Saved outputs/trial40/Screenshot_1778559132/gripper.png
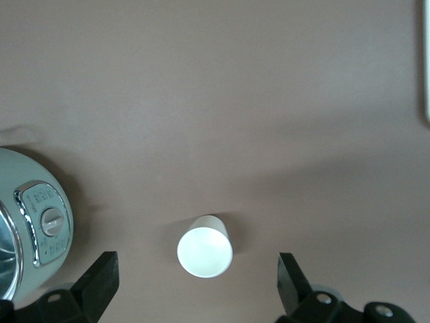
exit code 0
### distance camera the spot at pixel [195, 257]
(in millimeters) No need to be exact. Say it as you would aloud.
three hundred eighty-seven millimetres

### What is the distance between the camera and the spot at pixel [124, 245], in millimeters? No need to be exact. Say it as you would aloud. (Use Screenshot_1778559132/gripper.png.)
four hundred seventy-six millimetres

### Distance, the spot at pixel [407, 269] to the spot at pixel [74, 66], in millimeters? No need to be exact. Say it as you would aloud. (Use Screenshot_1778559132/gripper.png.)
six hundred fifty-one millimetres

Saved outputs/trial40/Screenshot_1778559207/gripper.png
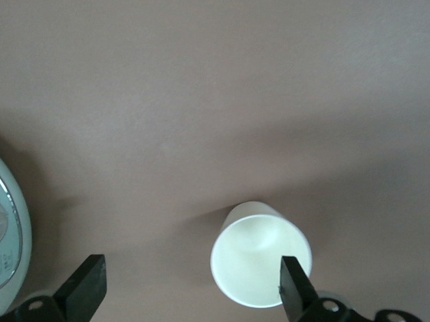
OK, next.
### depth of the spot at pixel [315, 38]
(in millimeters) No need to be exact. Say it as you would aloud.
two hundred eighty-nine millimetres

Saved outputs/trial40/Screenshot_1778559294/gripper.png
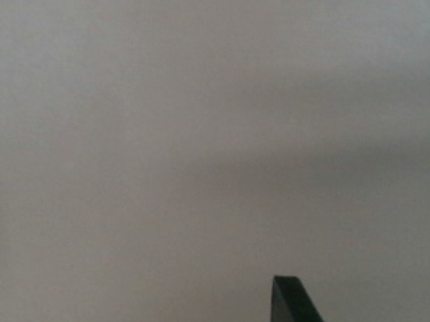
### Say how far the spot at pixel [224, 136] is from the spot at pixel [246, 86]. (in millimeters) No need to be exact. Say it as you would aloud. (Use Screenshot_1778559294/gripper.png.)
fifty-five millimetres

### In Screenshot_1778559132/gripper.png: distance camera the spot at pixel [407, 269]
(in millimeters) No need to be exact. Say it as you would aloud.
four hundred fifty-nine millimetres

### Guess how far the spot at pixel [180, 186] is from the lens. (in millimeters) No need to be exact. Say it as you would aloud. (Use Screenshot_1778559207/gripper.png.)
three hundred ten millimetres

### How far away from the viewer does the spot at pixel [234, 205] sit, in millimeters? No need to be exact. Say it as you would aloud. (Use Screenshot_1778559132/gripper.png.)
four hundred fifty-seven millimetres

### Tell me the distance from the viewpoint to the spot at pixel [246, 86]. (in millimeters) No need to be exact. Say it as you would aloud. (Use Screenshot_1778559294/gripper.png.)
five hundred twenty-seven millimetres

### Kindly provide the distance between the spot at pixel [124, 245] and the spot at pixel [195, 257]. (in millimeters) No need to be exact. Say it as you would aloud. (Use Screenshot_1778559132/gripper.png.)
one hundred sixty millimetres

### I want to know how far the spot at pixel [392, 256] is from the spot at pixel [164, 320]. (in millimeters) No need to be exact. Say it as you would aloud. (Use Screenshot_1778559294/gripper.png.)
two hundred forty-five millimetres

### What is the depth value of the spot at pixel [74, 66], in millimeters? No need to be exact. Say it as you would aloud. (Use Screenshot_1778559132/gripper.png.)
four hundred thirty-seven millimetres

